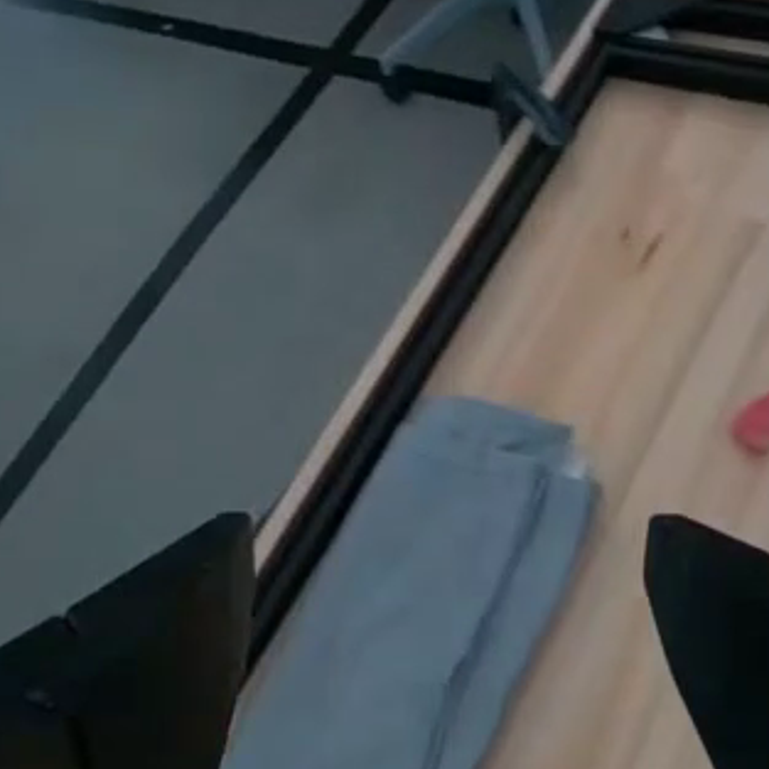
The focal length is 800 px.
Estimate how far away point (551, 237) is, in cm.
50.7
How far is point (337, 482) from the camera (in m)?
0.449
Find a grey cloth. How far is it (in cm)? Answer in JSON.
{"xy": [418, 622], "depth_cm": 40.0}
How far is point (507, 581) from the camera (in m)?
0.399
